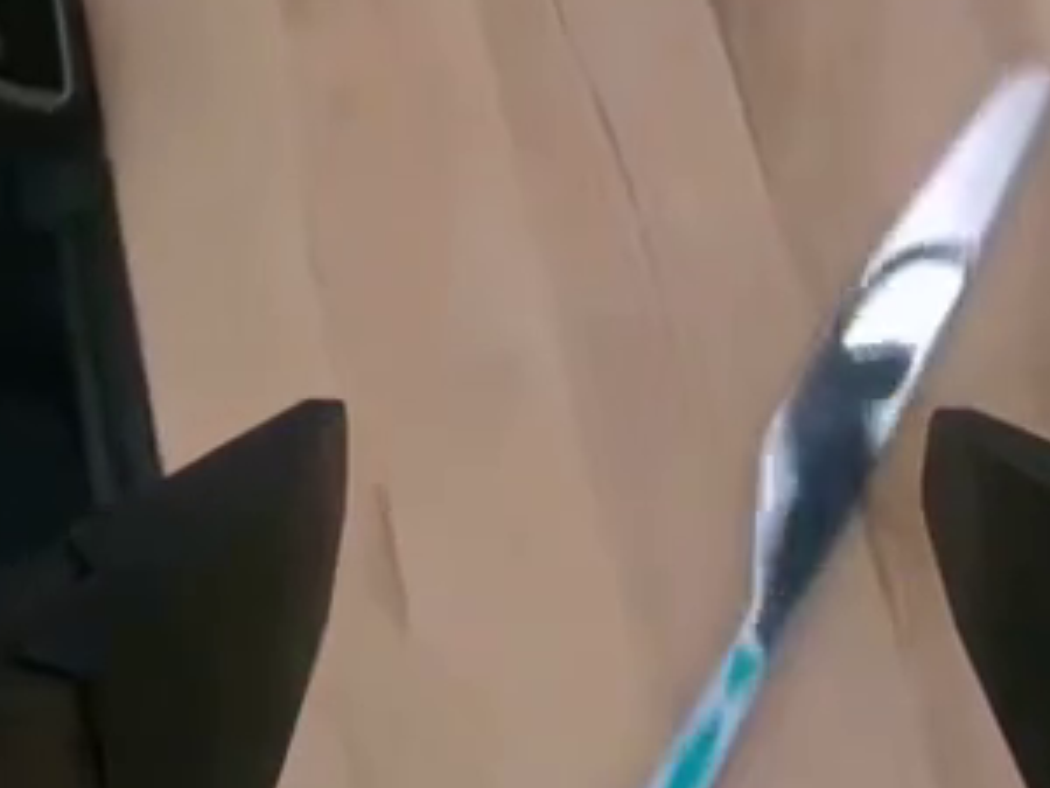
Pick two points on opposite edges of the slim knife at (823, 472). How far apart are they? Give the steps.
Actual span ≈ 1.9 cm
Edge pixels: (763, 442), (863, 492)
Apparent span = √((863 - 763)² + (492 - 442)²) = 112 px
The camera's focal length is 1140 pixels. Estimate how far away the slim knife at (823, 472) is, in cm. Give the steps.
Distance from the camera = focal length · actual span / apparent span = 1140 · 1.9 / 112 = 19.3 cm
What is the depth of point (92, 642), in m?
0.062
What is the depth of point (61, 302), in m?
0.274
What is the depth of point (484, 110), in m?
0.232
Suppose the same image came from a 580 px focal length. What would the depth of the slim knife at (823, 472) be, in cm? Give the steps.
Distance from the camera = focal length · actual span / apparent span = 580 · 1.9 / 112 = 9.8 cm
